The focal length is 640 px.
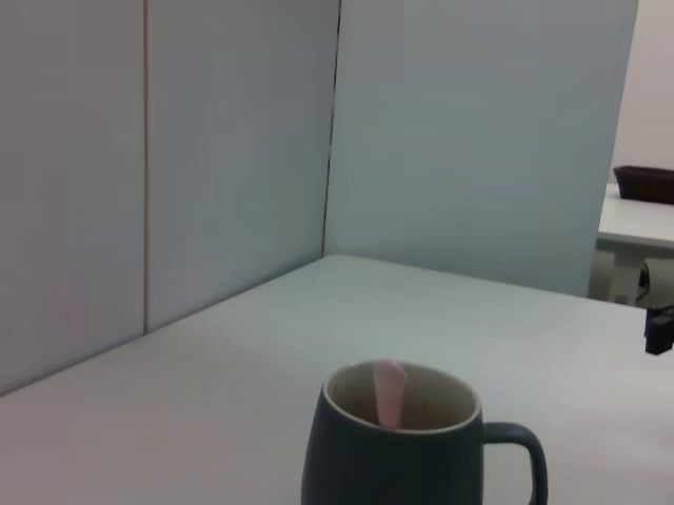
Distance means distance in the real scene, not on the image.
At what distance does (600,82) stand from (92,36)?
2.064ft

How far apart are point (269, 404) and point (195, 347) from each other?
12.6 centimetres

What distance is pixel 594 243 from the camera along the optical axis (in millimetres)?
878

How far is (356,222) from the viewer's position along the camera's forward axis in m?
0.93

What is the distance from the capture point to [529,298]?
79.8cm

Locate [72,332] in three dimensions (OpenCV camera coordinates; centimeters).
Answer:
(-21.0, 6.4, 52.8)

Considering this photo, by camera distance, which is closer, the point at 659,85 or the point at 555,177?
the point at 555,177

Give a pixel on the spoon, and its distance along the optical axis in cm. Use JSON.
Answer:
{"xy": [390, 391], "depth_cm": 35.3}

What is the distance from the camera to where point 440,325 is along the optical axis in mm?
679

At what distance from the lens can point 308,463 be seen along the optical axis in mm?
324

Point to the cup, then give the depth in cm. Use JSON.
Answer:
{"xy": [404, 446], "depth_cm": 28.5}

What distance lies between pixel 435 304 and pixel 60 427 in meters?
0.44

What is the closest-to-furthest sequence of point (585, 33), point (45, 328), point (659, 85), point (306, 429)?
point (306, 429) → point (45, 328) → point (585, 33) → point (659, 85)

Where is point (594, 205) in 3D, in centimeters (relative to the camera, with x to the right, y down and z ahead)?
(35.4, -6.6, 86.5)

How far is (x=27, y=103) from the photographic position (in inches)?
17.89

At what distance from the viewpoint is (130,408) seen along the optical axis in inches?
18.42

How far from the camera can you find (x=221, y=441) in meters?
0.43

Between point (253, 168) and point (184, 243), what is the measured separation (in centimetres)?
13.8

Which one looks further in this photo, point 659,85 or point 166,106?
point 659,85
